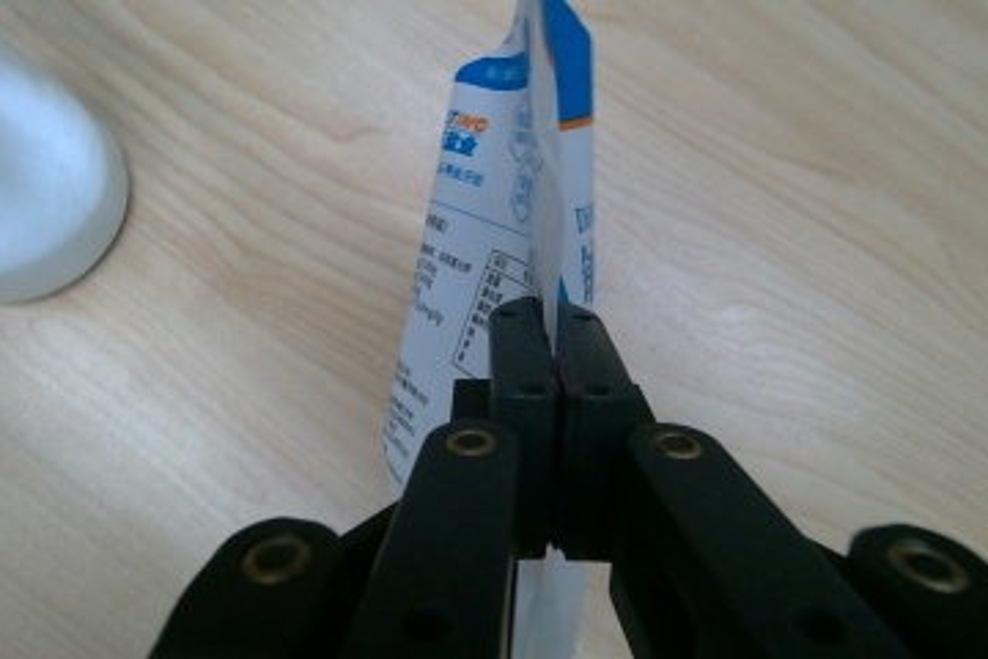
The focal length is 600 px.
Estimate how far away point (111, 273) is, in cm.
21.0
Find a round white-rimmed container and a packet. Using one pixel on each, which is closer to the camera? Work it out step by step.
Round white-rimmed container: pixel (17, 157), depth ~ 16.0 cm
Packet: pixel (506, 251), depth ~ 12.5 cm
Compare the depths: 12.5 < 16.0
Answer: packet
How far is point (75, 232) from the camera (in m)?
0.19
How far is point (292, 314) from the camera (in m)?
0.21
